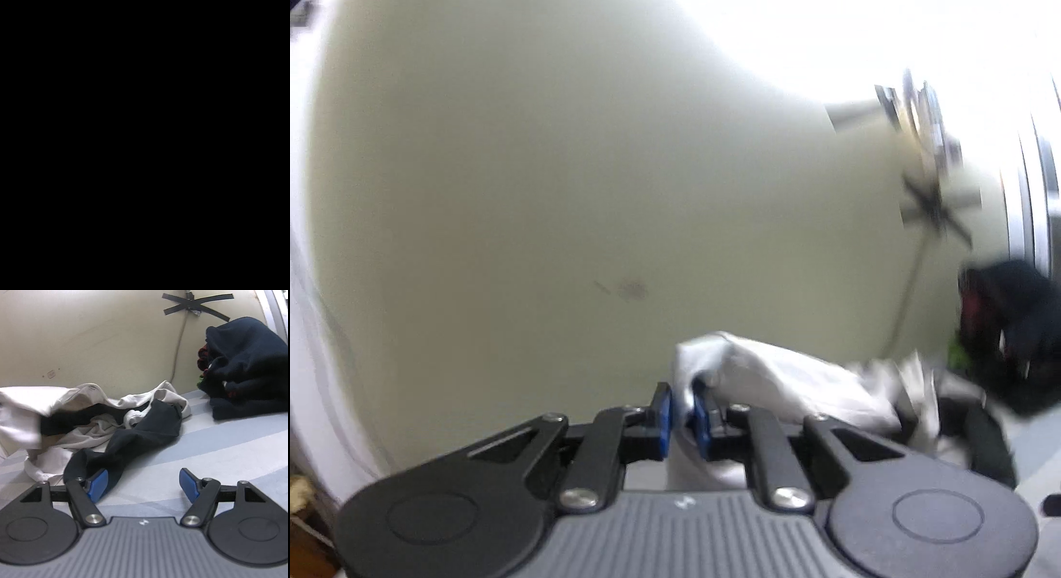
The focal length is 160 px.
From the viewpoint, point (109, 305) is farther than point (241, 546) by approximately 32.9 centimeters.
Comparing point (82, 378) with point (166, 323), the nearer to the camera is point (166, 323).
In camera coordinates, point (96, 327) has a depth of 40.3 centimeters.
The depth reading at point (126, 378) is 48.3 centimeters.
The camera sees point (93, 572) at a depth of 3.3 centimeters.
